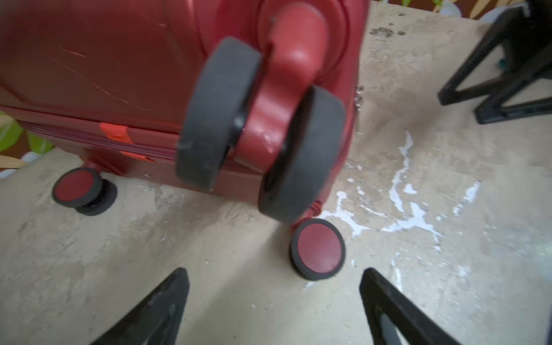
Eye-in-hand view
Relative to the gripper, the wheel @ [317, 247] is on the right.
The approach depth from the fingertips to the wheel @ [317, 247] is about 8 centimeters.
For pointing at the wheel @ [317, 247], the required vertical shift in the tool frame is down.
